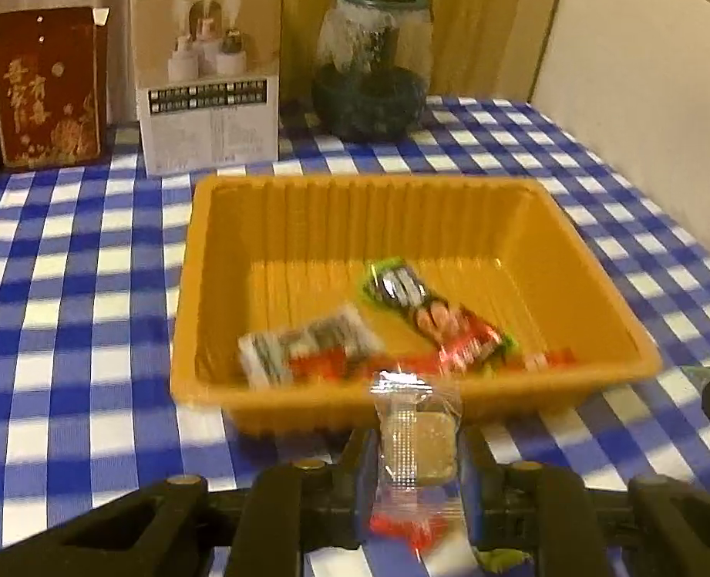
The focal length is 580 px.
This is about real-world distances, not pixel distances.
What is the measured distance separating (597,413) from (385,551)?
0.174 meters

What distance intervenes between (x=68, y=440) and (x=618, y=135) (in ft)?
2.129

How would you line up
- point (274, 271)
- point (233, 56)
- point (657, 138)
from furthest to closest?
point (657, 138) → point (233, 56) → point (274, 271)

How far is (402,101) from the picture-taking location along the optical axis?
581mm

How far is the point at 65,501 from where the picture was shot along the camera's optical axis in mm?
269

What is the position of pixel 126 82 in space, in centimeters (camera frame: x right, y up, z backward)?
(-25.8, 22.7, -57.7)

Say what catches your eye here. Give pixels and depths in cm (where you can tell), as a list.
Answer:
- clear-wrapped biscuit (415, 440)
- cloth (11, 313): 36.8 cm
- jar (373, 62): 54.1 cm

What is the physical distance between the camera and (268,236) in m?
0.431

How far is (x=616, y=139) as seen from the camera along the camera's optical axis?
63.7cm

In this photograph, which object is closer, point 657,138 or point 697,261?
point 697,261

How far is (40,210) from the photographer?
467 mm

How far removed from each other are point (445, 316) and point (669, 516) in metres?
0.299

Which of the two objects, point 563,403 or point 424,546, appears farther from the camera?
point 563,403

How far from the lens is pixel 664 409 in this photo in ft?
1.169

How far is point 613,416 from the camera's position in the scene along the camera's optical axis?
1.148 ft

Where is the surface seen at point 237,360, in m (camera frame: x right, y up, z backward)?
(-0.072, -0.044, -0.346)

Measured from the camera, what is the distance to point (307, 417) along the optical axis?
0.993 feet

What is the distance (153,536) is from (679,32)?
0.656m
